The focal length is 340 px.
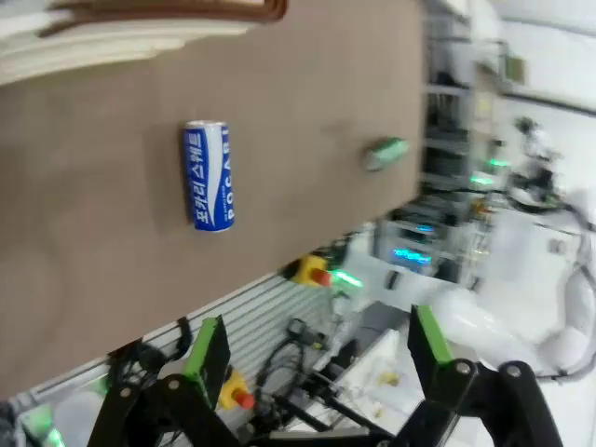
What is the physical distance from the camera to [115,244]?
0.35 meters

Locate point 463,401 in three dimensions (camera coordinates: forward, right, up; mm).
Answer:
(85, 50, -53)

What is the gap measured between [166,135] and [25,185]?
17.6cm

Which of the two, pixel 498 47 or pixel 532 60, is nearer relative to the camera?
pixel 498 47

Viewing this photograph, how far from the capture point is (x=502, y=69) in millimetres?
2086

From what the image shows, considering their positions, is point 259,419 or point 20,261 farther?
point 259,419

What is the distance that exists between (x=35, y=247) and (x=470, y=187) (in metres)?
2.35

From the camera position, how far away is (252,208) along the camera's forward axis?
1.662 feet

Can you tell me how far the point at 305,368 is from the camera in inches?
39.52

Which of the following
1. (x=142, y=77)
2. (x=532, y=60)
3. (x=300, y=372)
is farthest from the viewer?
(x=532, y=60)

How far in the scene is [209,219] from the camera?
0.40 metres

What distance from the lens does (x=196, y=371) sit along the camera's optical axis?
10.1 cm

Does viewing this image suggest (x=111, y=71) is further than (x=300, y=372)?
No

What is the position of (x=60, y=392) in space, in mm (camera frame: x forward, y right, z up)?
(441, -421, -290)

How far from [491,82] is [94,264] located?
282.1cm

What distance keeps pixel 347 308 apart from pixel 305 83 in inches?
27.99

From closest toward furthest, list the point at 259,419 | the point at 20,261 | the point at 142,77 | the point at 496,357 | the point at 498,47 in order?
1. the point at 20,261
2. the point at 142,77
3. the point at 496,357
4. the point at 259,419
5. the point at 498,47

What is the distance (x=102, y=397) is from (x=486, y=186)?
95.04 inches

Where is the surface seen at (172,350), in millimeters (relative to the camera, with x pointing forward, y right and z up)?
(619, -254, -246)

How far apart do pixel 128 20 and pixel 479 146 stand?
2461 millimetres

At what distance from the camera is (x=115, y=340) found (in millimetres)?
377

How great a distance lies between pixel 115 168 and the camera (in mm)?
332

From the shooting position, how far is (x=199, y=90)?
386mm
